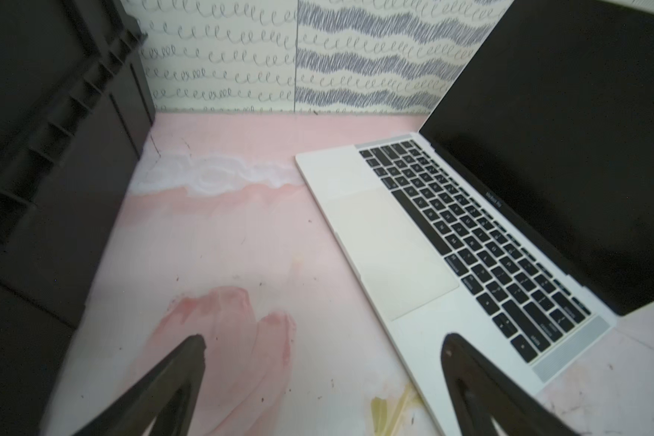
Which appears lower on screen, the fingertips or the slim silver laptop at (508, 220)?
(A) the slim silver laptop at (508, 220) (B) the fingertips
(B) the fingertips

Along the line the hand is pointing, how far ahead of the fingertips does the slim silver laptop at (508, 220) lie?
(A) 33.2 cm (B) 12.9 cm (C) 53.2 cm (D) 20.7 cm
(D) 20.7 cm

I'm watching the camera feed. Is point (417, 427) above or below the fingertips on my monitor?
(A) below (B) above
(A) below

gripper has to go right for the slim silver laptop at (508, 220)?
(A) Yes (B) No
(A) Yes

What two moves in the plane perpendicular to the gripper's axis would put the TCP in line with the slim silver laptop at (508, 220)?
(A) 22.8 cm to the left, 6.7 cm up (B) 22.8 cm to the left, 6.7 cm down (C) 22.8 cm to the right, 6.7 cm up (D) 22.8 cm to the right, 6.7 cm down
(D) 22.8 cm to the right, 6.7 cm down

